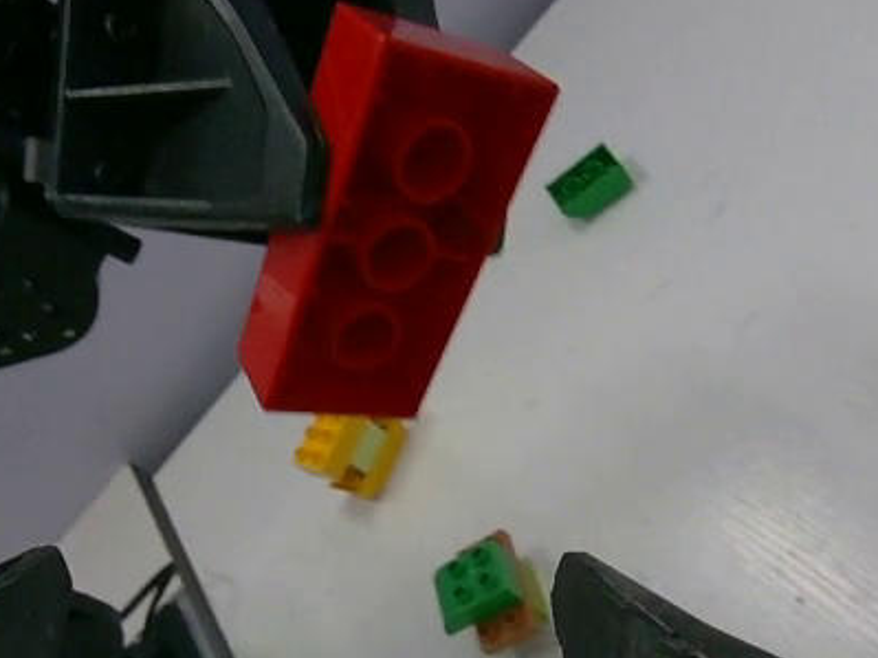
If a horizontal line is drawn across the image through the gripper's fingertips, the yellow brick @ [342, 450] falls above it.
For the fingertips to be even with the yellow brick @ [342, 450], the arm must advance 289 mm.
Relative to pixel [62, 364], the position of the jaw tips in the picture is lower.
